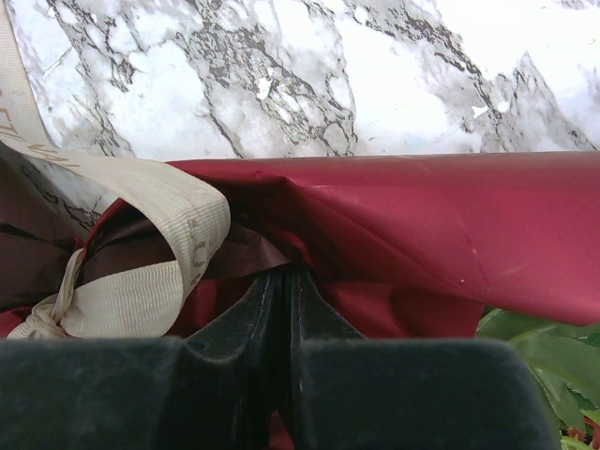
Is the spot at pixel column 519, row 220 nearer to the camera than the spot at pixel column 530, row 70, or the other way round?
the spot at pixel column 519, row 220
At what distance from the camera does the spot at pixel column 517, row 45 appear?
14 cm
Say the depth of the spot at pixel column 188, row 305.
13 cm
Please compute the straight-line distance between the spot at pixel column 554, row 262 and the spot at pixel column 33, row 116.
20 cm
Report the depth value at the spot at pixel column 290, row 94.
15 cm
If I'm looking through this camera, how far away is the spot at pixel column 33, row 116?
15 cm
